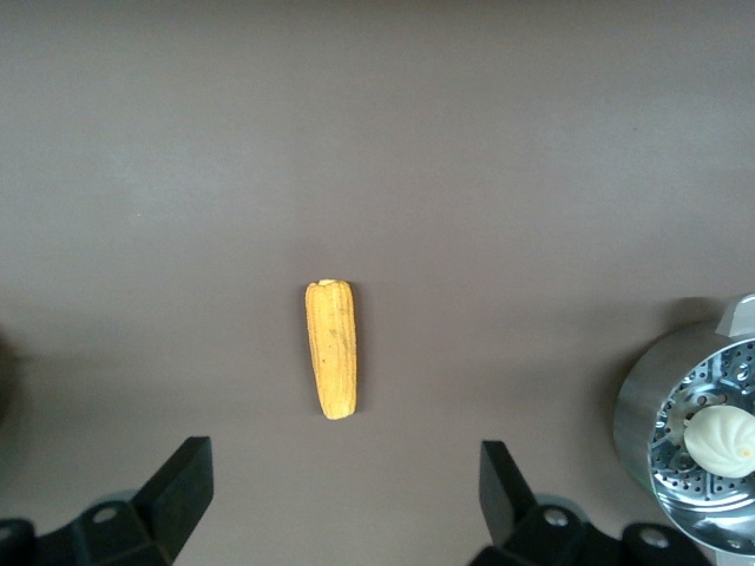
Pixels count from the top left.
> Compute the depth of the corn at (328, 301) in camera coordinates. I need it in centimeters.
48.0 cm.
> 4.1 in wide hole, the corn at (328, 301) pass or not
Yes.
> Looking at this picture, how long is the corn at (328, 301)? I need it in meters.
0.154 m.
